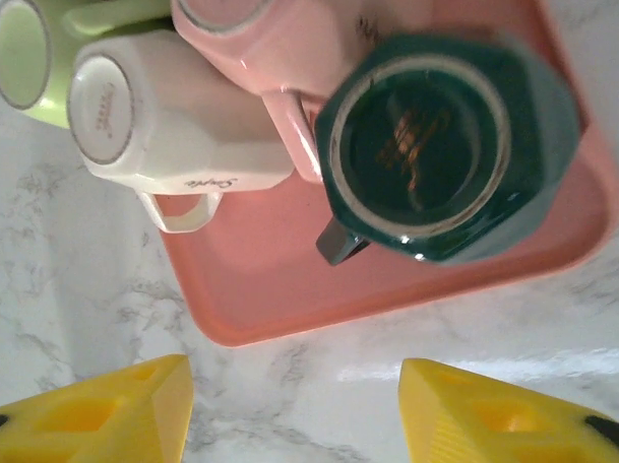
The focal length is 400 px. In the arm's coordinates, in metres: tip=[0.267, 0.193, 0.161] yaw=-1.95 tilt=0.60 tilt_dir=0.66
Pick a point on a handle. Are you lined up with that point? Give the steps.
Handle: pixel (337, 245)
Going straight down, the gripper lands at: (433, 258)
Gap right in the image ≈ -0.027 m
Gap up in the image ≈ 0.015 m
Image right, in the arm's axes = (cos(yaw), sin(yaw)) = (cos(-1.95), sin(-1.95)) = (-0.370, -0.929)
Image up, in the arm's axes = (-sin(yaw), cos(yaw)) = (0.929, -0.370)
Move = gap right * image right + gap up * image up = -0.027 * (-0.370, -0.929) + 0.015 * (0.929, -0.370) = (0.024, 0.020) m
Target = tip + move = (0.267, 0.193) + (0.024, 0.020) = (0.291, 0.213) m
Length of the move = sqrt(0.024^2 + 0.020^2) = 0.031 m
Lined up (within 0.02 m)? 0.031 >= 0.02, so no
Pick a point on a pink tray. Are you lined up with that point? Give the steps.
Pink tray: pixel (273, 302)
Going straight down, the gripper lands at: (433, 258)
Gap right in the image ≈ -0.104 m
Gap up in the image ≈ -0.042 m
Image right, in the arm's axes = (cos(yaw), sin(yaw)) = (cos(-1.95), sin(-1.95)) = (-0.370, -0.929)
Image up, in the arm's axes = (-sin(yaw), cos(yaw)) = (0.929, -0.370)
Move = gap right * image right + gap up * image up = -0.104 * (-0.370, -0.929) + (-0.042) * (0.929, -0.370) = (-0.001, 0.112) m
Target = tip + move = (0.267, 0.193) + (-0.001, 0.112) = (0.266, 0.305) m
Length of the move = sqrt((-0.001)^2 + 0.112^2) = 0.112 m
Lined up (within 0.02 m)? 0.112 >= 0.02, so no
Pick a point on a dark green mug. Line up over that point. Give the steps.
Dark green mug: pixel (441, 143)
Going straight down, the gripper lands at: (433, 258)
Gap right in the image ≈ 0.023 m
Gap up in the image ≈ 0.055 m
Image right, in the arm's axes = (cos(yaw), sin(yaw)) = (cos(-1.95), sin(-1.95)) = (-0.370, -0.929)
Image up, in the arm's axes = (-sin(yaw), cos(yaw)) = (0.929, -0.370)
Move = gap right * image right + gap up * image up = 0.023 * (-0.370, -0.929) + 0.055 * (0.929, -0.370) = (0.043, -0.042) m
Target = tip + move = (0.267, 0.193) + (0.043, -0.042) = (0.310, 0.151) m
Length of the move = sqrt(0.043^2 + (-0.042)^2) = 0.060 m
Lined up before moving (within 0.02 m)? 0.060 >= 0.02, so no
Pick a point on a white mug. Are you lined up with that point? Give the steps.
White mug: pixel (162, 128)
Going straight down, the gripper lands at: (433, 258)
Gap right in the image ≈ -0.086 m
Gap up in the image ≈ 0.064 m
Image right, in the arm's axes = (cos(yaw), sin(yaw)) = (cos(-1.95), sin(-1.95)) = (-0.370, -0.929)
Image up, in the arm's axes = (-sin(yaw), cos(yaw)) = (0.929, -0.370)
Move = gap right * image right + gap up * image up = -0.086 * (-0.370, -0.929) + 0.064 * (0.929, -0.370) = (0.091, 0.056) m
Target = tip + move = (0.267, 0.193) + (0.091, 0.056) = (0.358, 0.249) m
Length of the move = sqrt(0.091^2 + 0.056^2) = 0.107 m
Lined up (within 0.02 m)? 0.107 >= 0.02, so no
